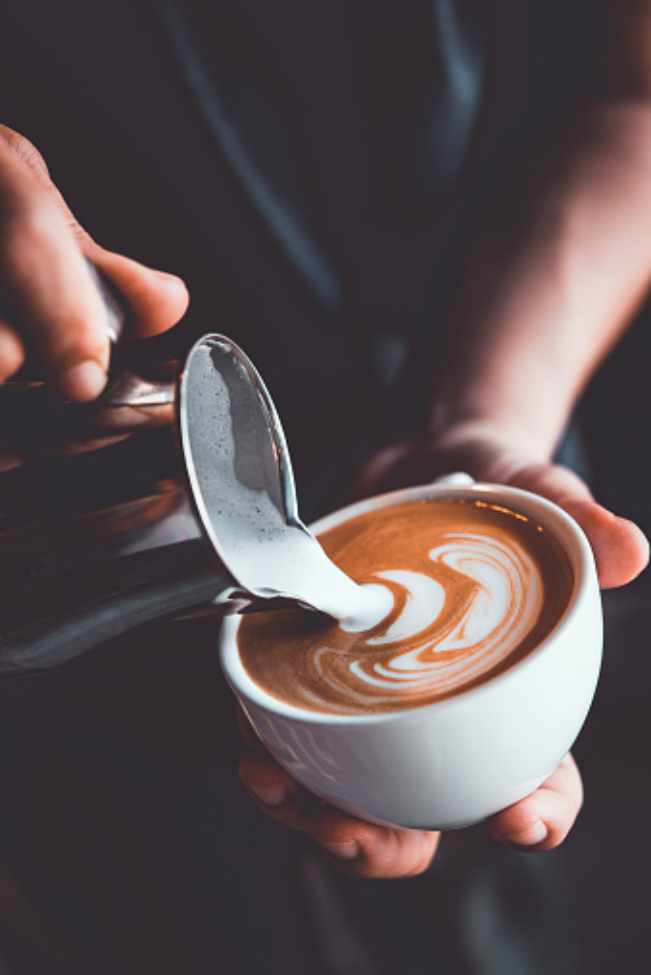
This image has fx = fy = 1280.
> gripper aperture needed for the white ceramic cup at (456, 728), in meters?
0.093 m.
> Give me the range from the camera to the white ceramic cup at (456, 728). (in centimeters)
33.9 cm.
